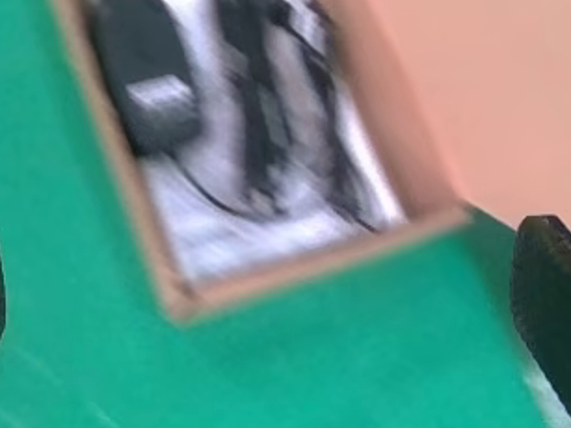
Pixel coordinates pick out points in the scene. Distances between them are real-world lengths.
What distance separates the spot at 43,25 from the spot at 125,291? -> Just about 17.3 centimetres.
Straight-line distance, the spot at 99,367 to the spot at 69,391? -> Roughly 2.1 centimetres.
Could you check if the spot at 43,25 is closer to the camera than 40 centimetres? (Y/N) -> N
Of the spot at 540,382 and the spot at 69,391, is the latter farther from the camera? (Y/N) -> N
Which is further off, the spot at 99,367 or the spot at 441,399? -> The spot at 441,399 is the farther one.
How far is the spot at 555,183 to the spot at 441,399? -> 14.7 centimetres or so.
